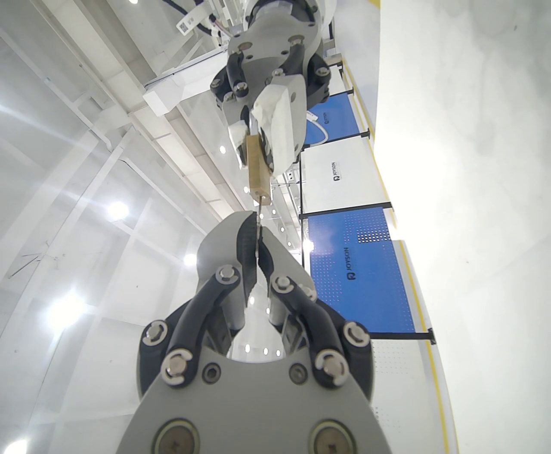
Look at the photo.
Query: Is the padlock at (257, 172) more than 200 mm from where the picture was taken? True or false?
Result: false
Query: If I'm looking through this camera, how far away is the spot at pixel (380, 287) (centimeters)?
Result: ~205.2 cm
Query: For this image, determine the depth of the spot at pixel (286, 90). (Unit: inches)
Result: ~4.2 in
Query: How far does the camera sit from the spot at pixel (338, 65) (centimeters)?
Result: ~439.2 cm
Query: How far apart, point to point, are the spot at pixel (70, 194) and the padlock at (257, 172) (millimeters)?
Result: ~2925 mm
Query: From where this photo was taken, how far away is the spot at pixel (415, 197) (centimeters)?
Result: ~42.2 cm
